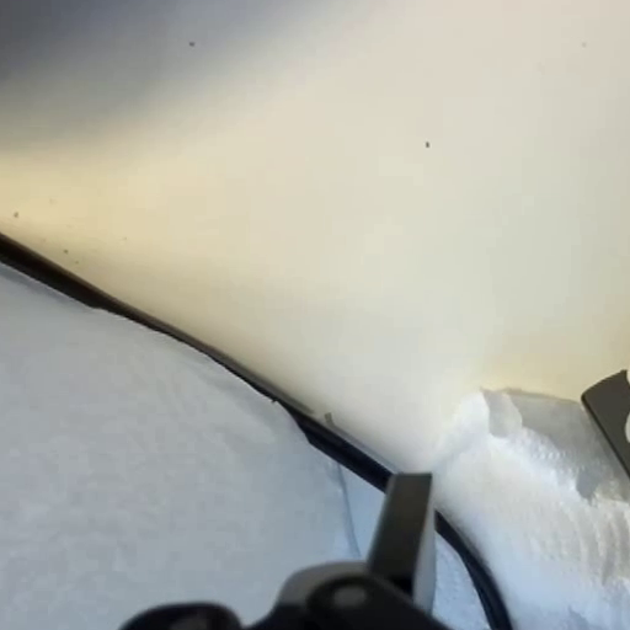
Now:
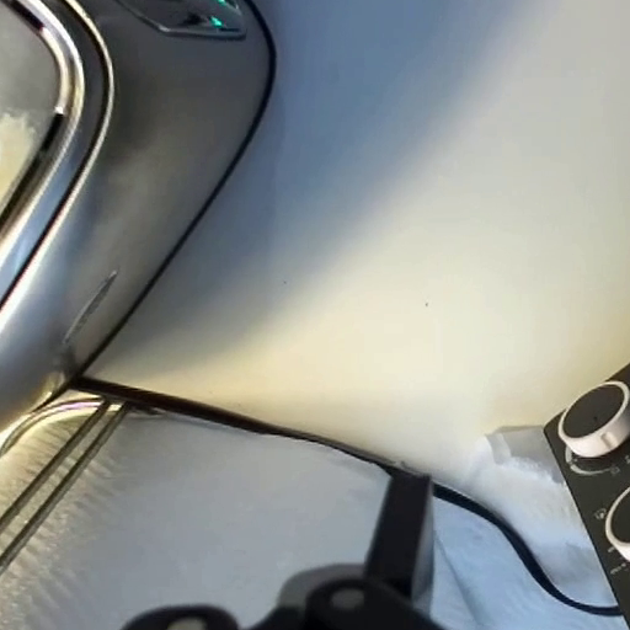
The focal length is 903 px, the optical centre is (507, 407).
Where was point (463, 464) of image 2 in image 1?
[430, 438]
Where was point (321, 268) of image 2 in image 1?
[258, 31]
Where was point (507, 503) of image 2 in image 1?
[488, 520]
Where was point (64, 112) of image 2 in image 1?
out of view
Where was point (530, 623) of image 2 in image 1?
out of view
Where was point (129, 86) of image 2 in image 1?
out of view
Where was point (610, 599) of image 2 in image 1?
out of view
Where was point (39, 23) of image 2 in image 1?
out of view
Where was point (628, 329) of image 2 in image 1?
out of view
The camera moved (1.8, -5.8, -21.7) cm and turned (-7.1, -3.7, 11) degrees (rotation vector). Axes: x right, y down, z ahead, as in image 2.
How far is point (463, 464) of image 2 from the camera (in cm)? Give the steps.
In image 1: (430, 438)
Lens distortion: small
Corrected for the turn = (430, 438) rotated by (7.1, 3.7, -11) degrees = (485, 335)
Disparity in y = 335 - 464 = -129 px
Pixels from centre = 335 - 407 = -72 px
Depth = (focal length * move down - pixels from centre * move ahead) / disparity = (903 * (-5.8) - (-72) * (-21.7)) / (-129) = (-5237.4 - 1562.4) / (-129) = -6799.8 / (-129) = 52.7 cm
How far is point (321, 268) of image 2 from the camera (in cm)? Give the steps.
In image 1: (258, 31)
Lens distortion: small
Corrected for the turn = (258, 31) rotated by (7.1, 3.7, -11) degrees = (227, -46)
Disparity in y = -46 - 268 = -314 px
Pixels from centre = -46 - 407 = -453 px
Depth = (focal length * move down - pixels from centre * move ahead) / disparity = (903 * (-5.8) - (-453) * (-21.7)) / (-314) = (-5237.4 - 9830.1) / (-314) = -15067.5 / (-314) = 48.0 cm
